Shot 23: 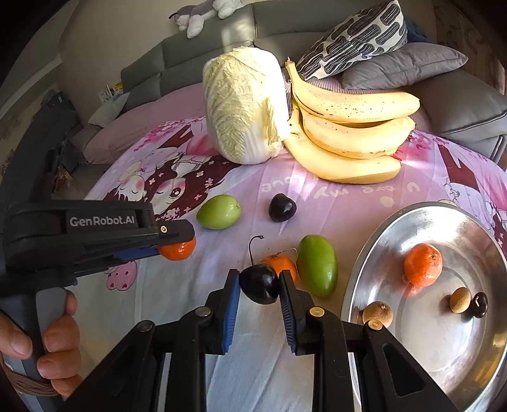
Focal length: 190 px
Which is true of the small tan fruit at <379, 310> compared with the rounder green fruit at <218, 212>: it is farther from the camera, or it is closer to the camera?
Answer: Closer.
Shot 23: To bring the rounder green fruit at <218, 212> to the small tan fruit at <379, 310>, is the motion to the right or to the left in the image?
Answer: Right.
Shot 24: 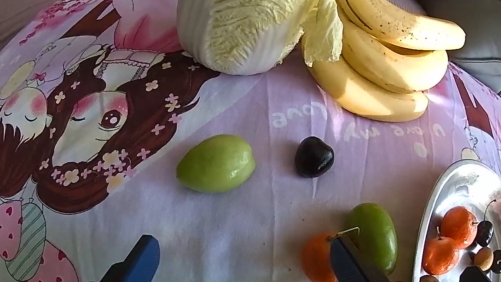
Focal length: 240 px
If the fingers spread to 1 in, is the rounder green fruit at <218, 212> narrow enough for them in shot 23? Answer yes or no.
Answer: No.
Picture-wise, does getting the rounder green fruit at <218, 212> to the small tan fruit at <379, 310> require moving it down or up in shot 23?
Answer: Down.
